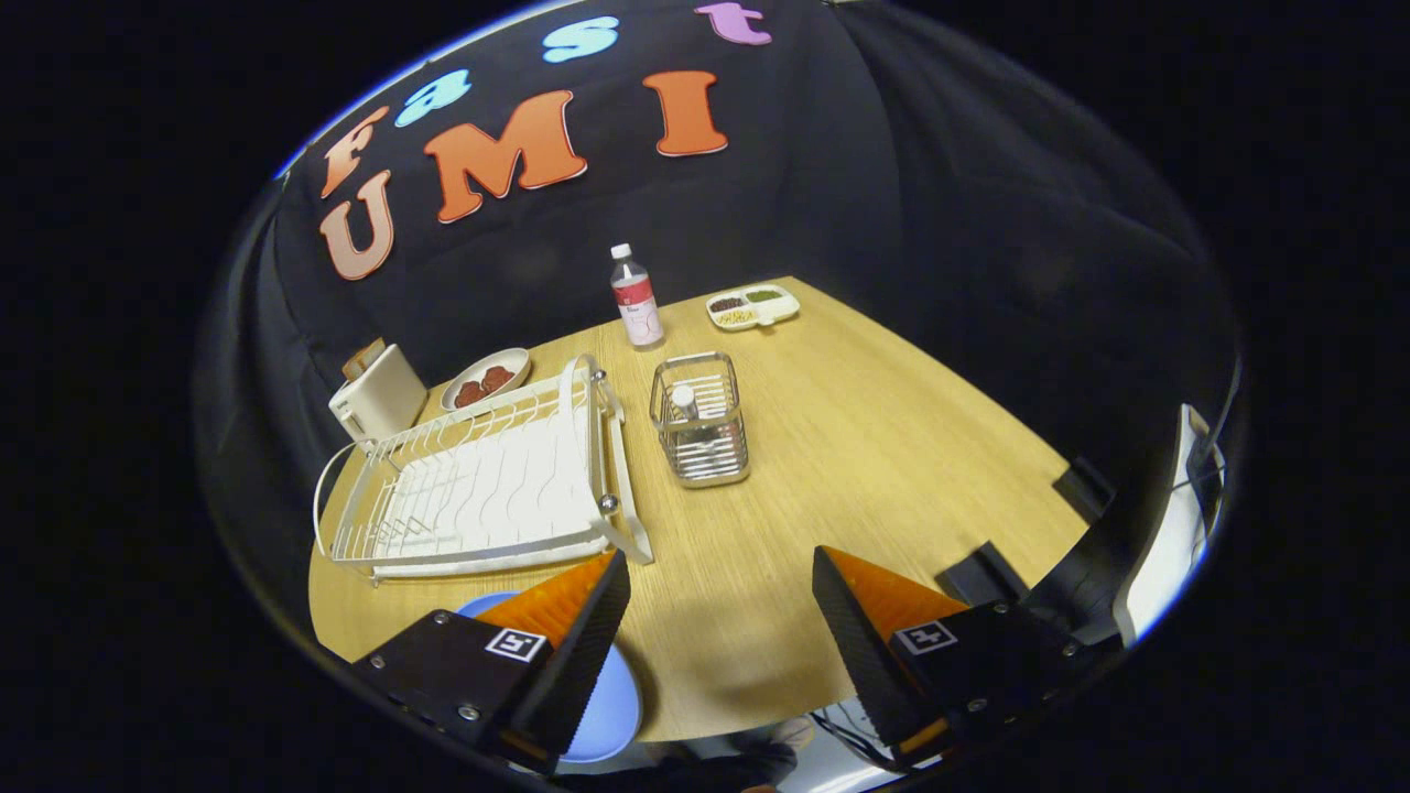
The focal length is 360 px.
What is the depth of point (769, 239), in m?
0.71
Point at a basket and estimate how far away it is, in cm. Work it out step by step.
Pixel: (702, 435)
Edge pixels: (655, 428), (741, 414)
Size in the image = √((741 − 655)² + (428 − 414)²) = 87 px
Real size ≈ 6.8 cm
Distance = focal length × real size / size in the image = 360 × 6.8 / 87 = 28.1 cm
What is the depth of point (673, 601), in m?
0.22
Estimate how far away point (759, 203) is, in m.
0.65
